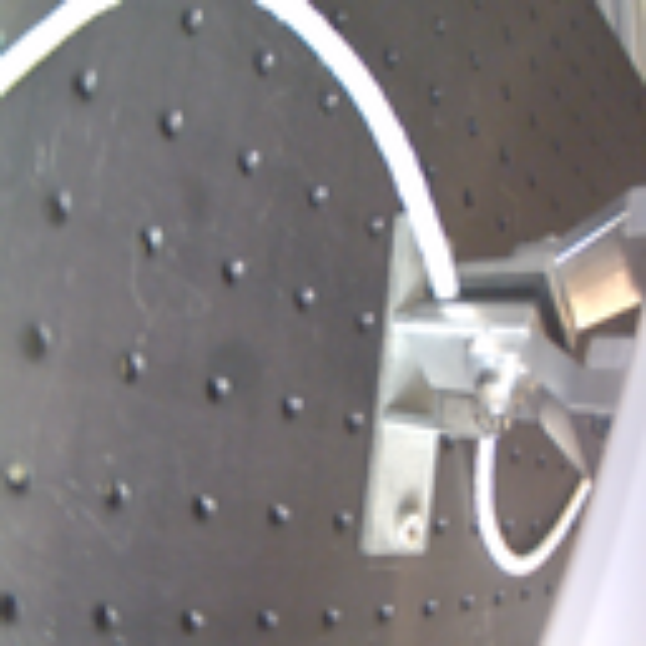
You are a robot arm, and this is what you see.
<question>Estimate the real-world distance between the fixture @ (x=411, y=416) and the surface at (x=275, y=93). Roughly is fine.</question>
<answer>86 millimeters</answer>
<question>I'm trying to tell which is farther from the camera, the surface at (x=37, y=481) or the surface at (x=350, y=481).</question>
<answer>The surface at (x=350, y=481)</answer>
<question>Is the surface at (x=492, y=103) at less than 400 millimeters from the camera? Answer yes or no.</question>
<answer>Yes</answer>
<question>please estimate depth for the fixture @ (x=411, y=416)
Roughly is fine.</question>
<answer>165 millimeters</answer>
